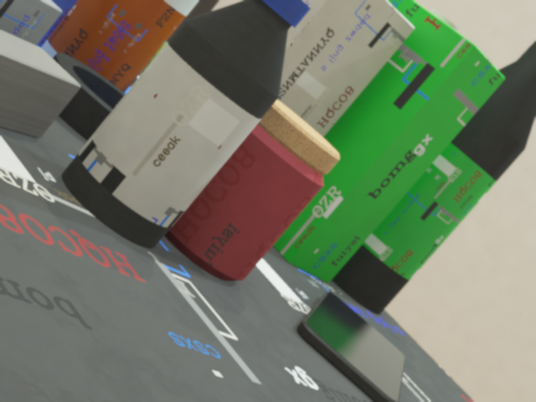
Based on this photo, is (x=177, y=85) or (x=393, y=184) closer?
(x=177, y=85)

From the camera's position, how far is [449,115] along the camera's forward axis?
813 millimetres

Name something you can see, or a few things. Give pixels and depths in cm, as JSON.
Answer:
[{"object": "jar", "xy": [254, 196], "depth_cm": 59.3}]

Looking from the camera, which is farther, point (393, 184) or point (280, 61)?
point (393, 184)

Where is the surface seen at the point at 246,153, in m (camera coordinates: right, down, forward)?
(-0.012, -0.026, 0.591)

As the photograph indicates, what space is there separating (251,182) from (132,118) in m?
0.085

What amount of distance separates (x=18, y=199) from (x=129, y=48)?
311 mm

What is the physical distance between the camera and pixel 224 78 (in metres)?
0.529

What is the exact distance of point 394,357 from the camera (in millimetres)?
746

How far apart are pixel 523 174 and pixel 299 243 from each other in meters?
3.420

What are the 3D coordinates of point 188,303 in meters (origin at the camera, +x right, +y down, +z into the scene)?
(-0.040, 0.051, 0.531)

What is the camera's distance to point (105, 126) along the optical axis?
552 mm

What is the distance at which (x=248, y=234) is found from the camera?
0.600 meters

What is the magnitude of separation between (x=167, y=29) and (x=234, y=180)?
8.87 inches

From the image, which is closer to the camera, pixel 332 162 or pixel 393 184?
pixel 332 162

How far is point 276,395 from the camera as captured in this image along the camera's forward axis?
0.505 metres

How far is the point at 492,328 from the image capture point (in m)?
4.161

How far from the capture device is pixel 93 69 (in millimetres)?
766
